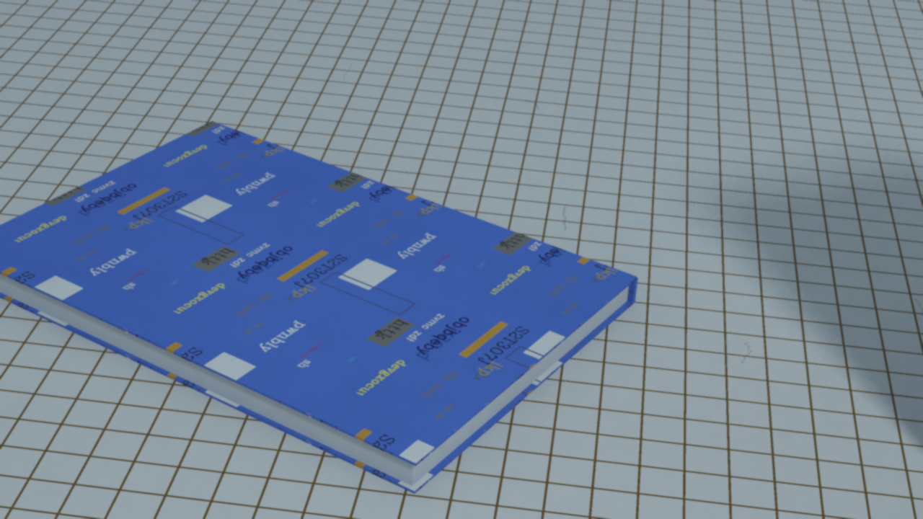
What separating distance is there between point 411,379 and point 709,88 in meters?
0.289

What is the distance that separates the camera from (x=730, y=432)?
48.8 cm

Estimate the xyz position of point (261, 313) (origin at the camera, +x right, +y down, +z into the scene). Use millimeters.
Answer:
(-65, 18, 512)

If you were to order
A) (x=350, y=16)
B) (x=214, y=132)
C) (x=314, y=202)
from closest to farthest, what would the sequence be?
(x=314, y=202), (x=214, y=132), (x=350, y=16)

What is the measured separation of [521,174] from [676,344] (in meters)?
0.129

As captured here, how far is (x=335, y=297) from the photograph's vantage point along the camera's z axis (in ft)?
1.717

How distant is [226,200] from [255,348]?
3.91 inches

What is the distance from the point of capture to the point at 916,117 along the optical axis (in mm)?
699

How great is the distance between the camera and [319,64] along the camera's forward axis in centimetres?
71.7

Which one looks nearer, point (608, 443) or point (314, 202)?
point (608, 443)

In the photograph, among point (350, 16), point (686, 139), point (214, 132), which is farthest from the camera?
point (350, 16)

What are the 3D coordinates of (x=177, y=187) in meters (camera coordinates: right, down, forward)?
(-0.106, -0.027, 0.584)

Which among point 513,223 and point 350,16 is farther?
point 350,16

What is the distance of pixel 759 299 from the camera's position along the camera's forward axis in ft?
1.829

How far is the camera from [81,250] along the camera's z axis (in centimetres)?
54.1

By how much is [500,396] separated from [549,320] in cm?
4.2

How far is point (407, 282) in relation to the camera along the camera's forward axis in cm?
53.4

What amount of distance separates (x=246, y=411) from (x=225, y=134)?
0.570 ft

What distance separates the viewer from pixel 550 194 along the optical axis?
0.618m

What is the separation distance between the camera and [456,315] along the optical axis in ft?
1.698

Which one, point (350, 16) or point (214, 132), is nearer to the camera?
point (214, 132)

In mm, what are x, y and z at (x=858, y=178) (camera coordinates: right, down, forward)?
(163, -33, 644)

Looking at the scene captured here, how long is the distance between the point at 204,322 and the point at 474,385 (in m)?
0.091
